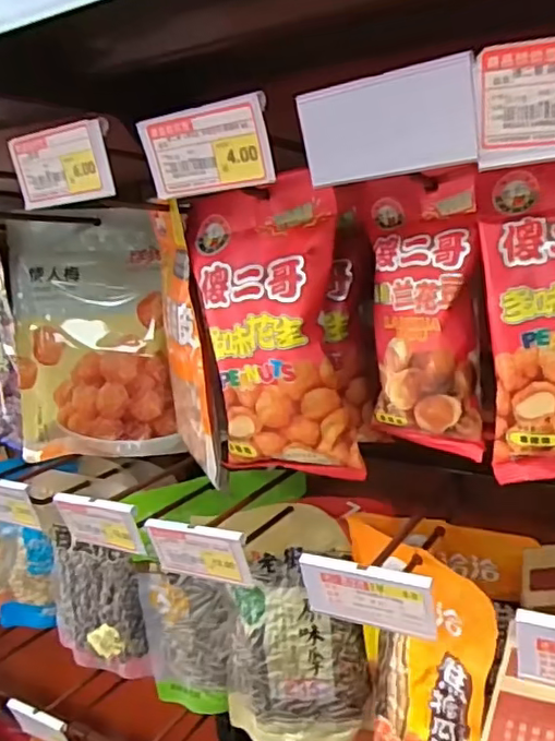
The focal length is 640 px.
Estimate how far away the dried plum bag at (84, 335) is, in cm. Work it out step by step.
Endpoints: (95, 211), (115, 458)
True size ≈ 23.5 cm
Size in pixels = √((115 - 95)² + (458 - 211)²) = 248 px
Distance = focal length · true size / size in pixels = 640 · 23.5 / 248 = 60.6 cm
